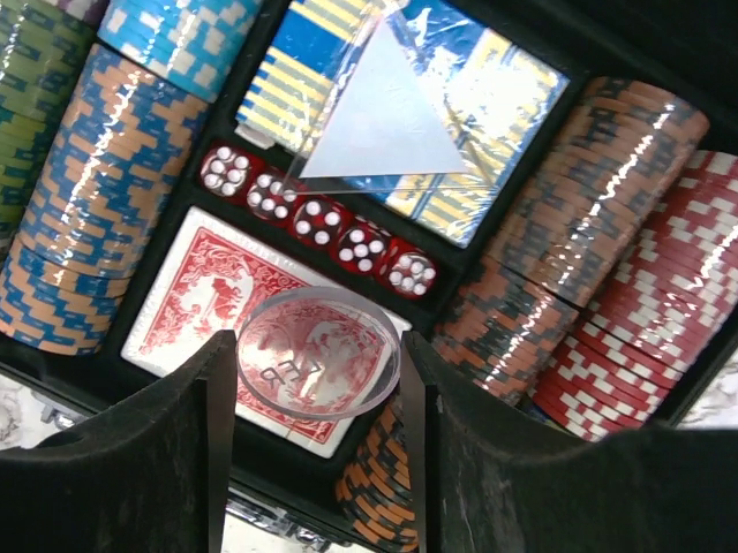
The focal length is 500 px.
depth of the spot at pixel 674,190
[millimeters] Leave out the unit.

174

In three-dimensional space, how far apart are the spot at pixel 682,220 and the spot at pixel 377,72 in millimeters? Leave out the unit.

110

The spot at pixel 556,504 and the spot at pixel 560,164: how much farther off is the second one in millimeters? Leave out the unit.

115

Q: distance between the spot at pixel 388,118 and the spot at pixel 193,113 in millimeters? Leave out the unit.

61

